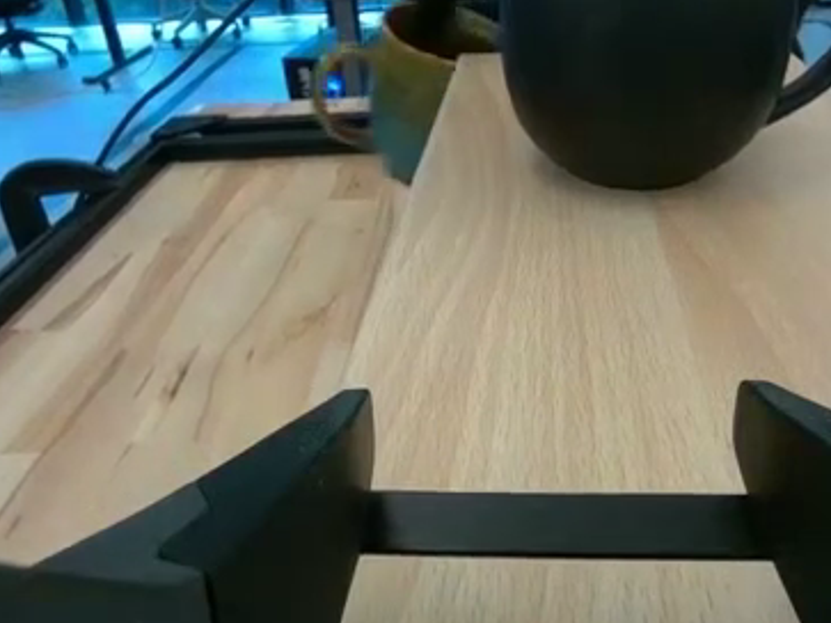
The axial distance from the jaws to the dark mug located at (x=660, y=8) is 14.8 centimetres.
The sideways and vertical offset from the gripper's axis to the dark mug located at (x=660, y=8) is 4.5 centimetres to the right and 5.9 centimetres up.
